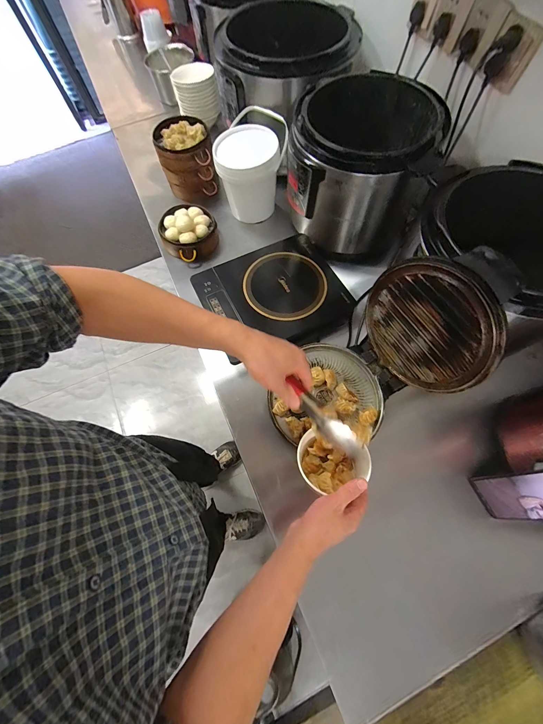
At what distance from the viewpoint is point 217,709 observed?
0.927 feet

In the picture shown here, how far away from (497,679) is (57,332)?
3.027 feet

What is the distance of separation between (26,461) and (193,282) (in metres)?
0.563

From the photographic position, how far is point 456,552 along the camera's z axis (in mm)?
669

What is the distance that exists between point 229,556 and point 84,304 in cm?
120.0

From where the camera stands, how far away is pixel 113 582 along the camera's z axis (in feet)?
0.826

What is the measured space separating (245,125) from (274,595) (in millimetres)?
1047

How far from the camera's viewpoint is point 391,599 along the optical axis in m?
0.673

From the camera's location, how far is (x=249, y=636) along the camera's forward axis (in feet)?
1.051

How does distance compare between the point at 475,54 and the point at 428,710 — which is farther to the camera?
the point at 475,54

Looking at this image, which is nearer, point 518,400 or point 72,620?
point 72,620

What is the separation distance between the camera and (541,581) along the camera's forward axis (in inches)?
21.95

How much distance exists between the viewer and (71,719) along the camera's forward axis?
0.179 m

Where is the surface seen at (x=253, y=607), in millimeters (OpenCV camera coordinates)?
(-23, 299, 347)

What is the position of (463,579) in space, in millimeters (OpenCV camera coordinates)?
(427, 481, 633)

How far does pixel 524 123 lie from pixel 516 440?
0.682m

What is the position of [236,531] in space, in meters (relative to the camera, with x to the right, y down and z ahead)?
(-0.146, 0.708, 1.179)

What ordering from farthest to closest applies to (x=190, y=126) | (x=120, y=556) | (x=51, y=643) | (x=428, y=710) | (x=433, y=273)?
(x=190, y=126) > (x=428, y=710) > (x=433, y=273) > (x=120, y=556) > (x=51, y=643)

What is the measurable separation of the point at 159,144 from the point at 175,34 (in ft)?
3.868

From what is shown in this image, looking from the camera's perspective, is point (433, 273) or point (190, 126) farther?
point (190, 126)

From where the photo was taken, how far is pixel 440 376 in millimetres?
499

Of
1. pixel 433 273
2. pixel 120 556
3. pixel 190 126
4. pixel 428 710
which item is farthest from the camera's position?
pixel 190 126

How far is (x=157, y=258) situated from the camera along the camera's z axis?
5.933 ft
